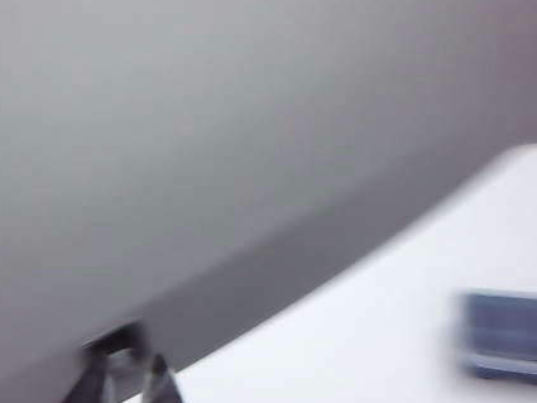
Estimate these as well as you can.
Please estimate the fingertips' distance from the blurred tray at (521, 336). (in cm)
42.6 centimeters

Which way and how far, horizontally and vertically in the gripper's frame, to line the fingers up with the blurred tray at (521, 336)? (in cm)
right by 25.2 centimeters / down by 25.1 centimeters

